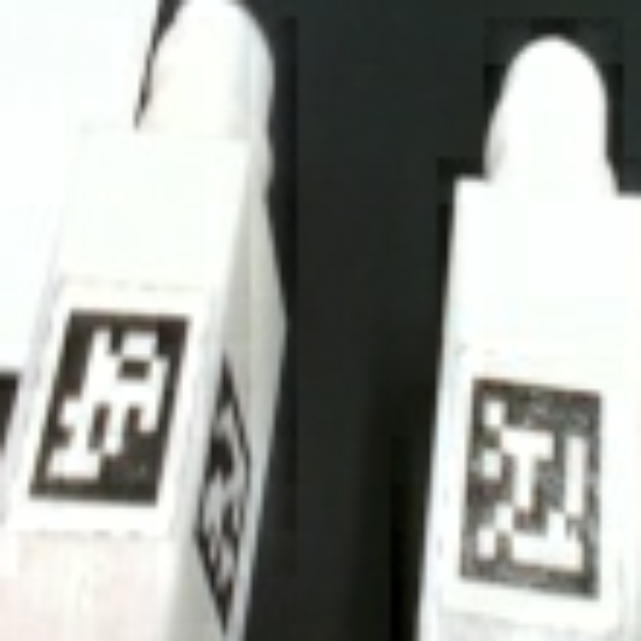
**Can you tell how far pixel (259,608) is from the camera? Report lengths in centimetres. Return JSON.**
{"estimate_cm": 16.2}

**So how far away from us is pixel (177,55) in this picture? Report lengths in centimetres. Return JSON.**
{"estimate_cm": 17.0}

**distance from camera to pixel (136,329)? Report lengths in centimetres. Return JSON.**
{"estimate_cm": 14.7}

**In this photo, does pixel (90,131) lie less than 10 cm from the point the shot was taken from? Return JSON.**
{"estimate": false}

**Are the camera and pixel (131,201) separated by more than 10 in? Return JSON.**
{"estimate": false}

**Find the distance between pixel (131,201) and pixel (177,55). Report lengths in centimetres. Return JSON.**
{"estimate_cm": 2.2}

